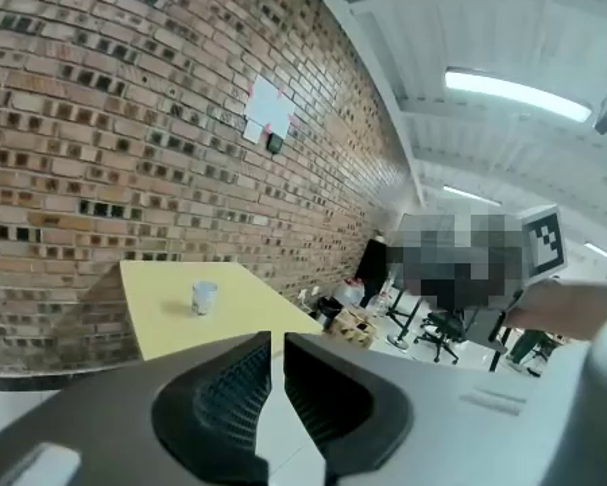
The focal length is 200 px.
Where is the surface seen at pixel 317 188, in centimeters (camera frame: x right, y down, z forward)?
(10.8, -39.8, 146.2)

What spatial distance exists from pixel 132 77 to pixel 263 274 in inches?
49.14

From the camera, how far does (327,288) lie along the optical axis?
233.1cm

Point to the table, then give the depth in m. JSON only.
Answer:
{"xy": [157, 290], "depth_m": 0.561}

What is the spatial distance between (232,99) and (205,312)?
0.860m

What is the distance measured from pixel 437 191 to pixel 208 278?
213.38 inches

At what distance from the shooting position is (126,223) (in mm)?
590

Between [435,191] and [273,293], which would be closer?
[273,293]

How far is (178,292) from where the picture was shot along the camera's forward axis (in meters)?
0.612

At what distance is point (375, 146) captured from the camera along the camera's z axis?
79.30 inches

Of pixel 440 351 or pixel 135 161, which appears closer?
pixel 135 161

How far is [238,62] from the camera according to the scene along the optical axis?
67.1 cm

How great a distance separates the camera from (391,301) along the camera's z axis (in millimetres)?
3088

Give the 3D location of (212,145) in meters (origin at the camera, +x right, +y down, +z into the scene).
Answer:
(-0.378, -0.420, 0.754)

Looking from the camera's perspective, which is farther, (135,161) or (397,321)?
(397,321)

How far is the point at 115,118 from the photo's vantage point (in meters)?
0.430

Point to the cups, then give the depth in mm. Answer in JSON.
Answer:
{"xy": [203, 296], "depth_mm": 530}

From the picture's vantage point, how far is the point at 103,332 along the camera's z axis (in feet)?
2.004

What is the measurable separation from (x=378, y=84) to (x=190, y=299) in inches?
90.63
